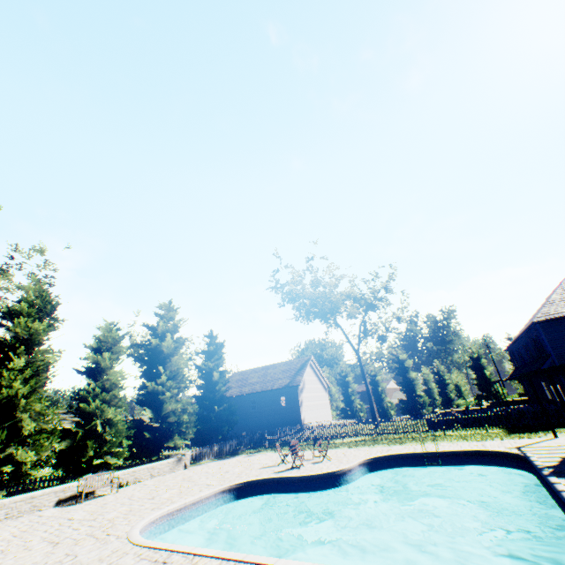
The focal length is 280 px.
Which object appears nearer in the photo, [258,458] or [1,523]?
[1,523]

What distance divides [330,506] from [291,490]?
186 cm

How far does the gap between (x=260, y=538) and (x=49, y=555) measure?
856cm

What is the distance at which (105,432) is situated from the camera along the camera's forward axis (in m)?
18.0

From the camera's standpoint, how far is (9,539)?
31.8 ft

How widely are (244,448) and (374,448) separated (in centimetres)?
1351

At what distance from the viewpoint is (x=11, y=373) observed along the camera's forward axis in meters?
14.9

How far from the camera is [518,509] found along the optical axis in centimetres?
1246

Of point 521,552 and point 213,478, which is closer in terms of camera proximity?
point 521,552

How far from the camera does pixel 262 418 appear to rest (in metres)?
40.1

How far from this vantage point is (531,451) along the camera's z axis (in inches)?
488

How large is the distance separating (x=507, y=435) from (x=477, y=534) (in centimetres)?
799

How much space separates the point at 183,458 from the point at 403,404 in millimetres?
39126

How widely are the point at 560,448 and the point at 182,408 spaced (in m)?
23.6

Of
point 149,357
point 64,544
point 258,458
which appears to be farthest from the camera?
point 149,357

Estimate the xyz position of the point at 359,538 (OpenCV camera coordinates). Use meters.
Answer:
(3.37, 11.14, 12.31)

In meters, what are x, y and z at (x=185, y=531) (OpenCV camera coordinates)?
(-3.81, 9.79, 11.12)

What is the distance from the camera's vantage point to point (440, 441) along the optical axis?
18.0 metres

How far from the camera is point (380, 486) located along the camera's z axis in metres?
15.1

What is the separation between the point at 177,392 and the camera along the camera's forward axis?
938 inches

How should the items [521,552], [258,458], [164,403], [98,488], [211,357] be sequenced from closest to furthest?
[521,552]
[98,488]
[258,458]
[164,403]
[211,357]

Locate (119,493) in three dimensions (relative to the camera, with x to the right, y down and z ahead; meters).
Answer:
(-8.58, 11.09, 14.88)

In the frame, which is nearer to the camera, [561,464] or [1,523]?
[561,464]
